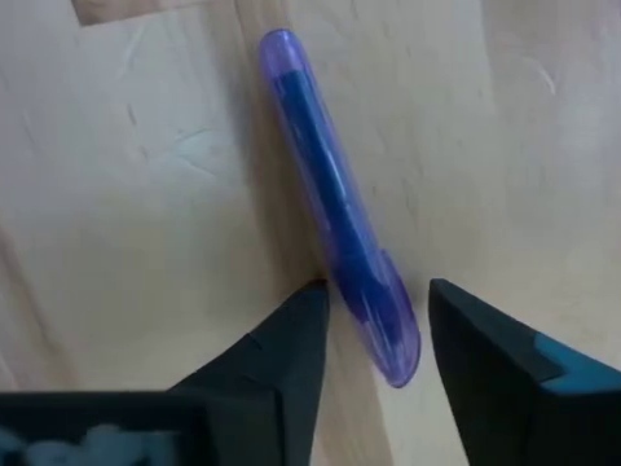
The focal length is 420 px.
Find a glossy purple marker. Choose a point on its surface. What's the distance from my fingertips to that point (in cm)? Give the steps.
Where the fingertips would meet: at (385, 301), depth ~ 10.9 cm
Glossy purple marker: at (337, 212), depth ~ 10.2 cm
Ahead = object depth - fingertip depth = 10.2 - 10.9 = -0.7 cm
Right of the fingertips ~ -1.2 cm
Down from the fingertips ~ -2.3 cm
Total distance = sqrt(ahead**2 + right**2 + down**2) = sqrt((-0.7)**2 + (-1.2)**2 + (-2.3)**2) = 2.7 cm
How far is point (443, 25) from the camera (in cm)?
10.5
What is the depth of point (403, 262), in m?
0.118
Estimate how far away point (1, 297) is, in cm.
10.3
